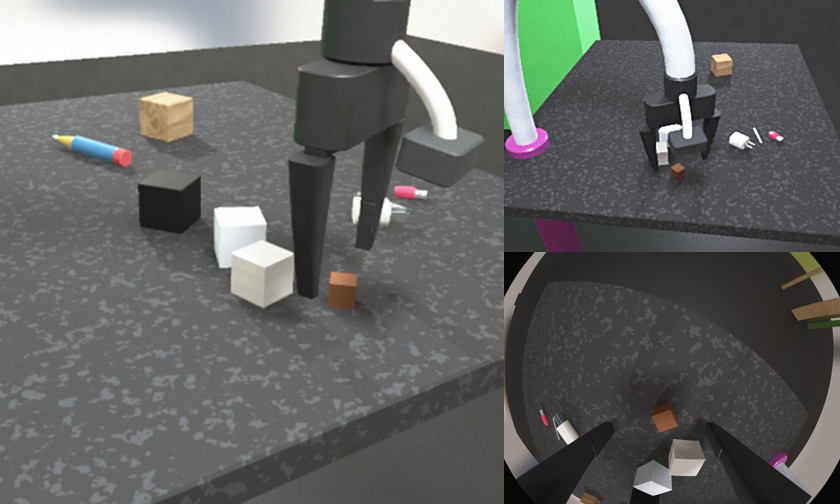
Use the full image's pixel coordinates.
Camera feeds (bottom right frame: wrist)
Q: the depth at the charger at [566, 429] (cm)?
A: Somewhere near 10.6 cm.
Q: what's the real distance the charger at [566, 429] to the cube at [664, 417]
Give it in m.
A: About 0.152 m, straight-line.
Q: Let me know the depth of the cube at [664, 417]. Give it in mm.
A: I'd say 104 mm.
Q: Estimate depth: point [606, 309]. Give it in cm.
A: Estimated at 10.3 cm.
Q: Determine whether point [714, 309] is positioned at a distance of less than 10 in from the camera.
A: no
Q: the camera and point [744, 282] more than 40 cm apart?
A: yes
